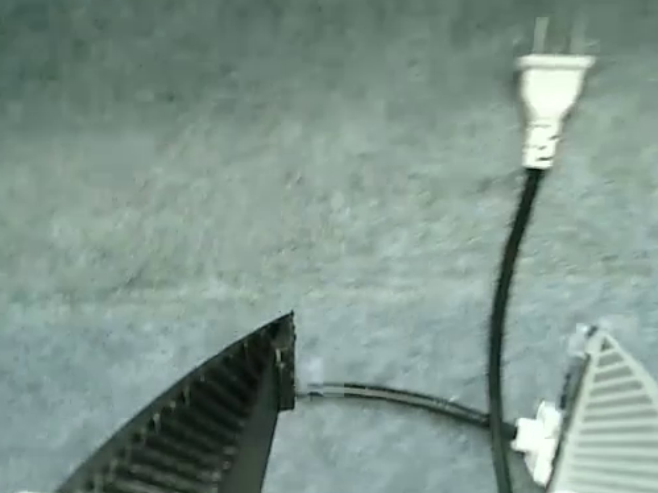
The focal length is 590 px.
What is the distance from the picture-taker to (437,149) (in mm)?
222

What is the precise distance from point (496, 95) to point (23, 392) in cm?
22.4

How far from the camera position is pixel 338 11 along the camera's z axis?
0.719ft

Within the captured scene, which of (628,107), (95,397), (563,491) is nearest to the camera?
(563,491)

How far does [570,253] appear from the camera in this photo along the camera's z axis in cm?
22.3

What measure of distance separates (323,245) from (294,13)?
87mm

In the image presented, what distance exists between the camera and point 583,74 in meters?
0.21

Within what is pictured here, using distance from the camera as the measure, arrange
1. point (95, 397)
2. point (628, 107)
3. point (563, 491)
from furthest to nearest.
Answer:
point (95, 397) > point (628, 107) > point (563, 491)

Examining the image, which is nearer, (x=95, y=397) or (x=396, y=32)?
(x=396, y=32)

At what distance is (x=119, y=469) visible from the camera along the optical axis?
85mm

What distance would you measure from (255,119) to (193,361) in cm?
10.0

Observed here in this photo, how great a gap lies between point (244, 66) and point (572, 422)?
0.18 m

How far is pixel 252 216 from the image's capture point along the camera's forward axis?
23.1 cm

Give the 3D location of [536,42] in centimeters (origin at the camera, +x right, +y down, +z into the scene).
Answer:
(7.4, -7.3, 21.5)

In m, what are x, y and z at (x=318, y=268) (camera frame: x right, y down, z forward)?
(-0.004, 0.008, 0.232)

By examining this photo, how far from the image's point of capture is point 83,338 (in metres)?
0.24

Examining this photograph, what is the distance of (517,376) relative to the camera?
0.23 meters

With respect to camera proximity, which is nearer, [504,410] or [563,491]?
[563,491]

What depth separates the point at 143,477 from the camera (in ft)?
0.28

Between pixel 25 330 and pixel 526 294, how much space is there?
20.2 centimetres

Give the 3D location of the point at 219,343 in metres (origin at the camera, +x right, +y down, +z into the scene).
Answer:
(-0.044, 0.039, 0.239)

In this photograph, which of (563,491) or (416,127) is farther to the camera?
(416,127)

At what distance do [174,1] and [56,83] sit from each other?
0.185 ft
